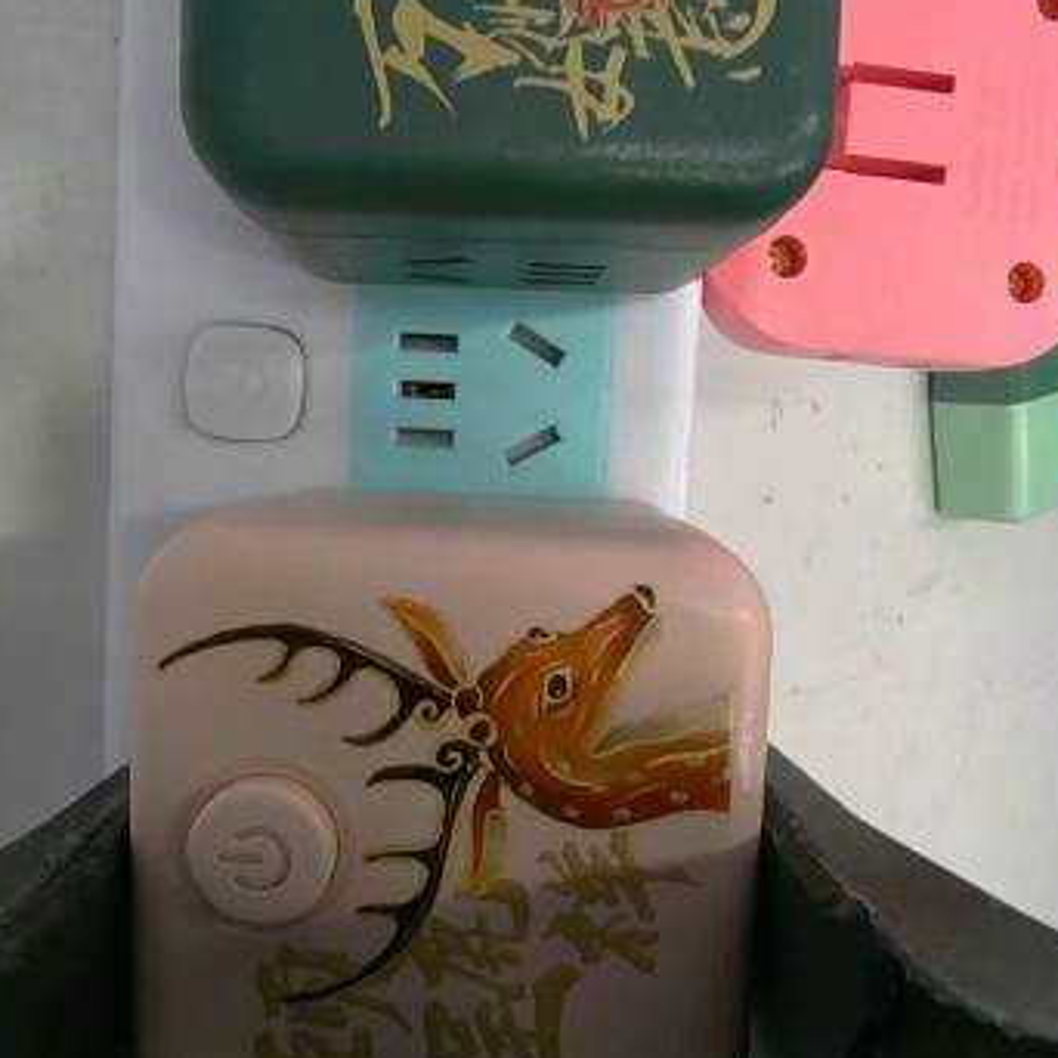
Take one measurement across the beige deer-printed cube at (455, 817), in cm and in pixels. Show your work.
Real size: about 5.3 cm
Edges: (132, 805), (759, 830)
Size in pixels = sqrt((759 - 132)^2 + (830 - 805)^2) = 627 px
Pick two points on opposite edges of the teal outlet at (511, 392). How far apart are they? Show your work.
Real size: about 3.1 cm
Edges: (357, 388), (611, 396)
Size in pixels = sqrt((611 - 357)^2 + (396 - 388)^2) = 254 px
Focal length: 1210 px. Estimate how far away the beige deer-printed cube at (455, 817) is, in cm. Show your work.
Distance from the camera = focal length * real size / size in pixels = 1210 * 5.3 / 627 = 10.2 cm
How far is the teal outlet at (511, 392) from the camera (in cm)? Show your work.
Distance from the camera = focal length * real size / size in pixels = 1210 * 3.1 / 254 = 14.8 cm
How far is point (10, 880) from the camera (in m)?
0.095
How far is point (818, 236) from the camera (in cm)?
16.5
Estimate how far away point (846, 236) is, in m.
0.166
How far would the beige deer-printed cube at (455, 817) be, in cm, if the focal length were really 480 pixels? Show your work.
Distance from the camera = focal length * real size / size in pixels = 480 * 5.3 / 627 = 4.1 cm
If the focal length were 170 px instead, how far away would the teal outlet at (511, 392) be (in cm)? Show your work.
Distance from the camera = focal length * real size / size in pixels = 170 * 3.1 / 254 = 2.1 cm
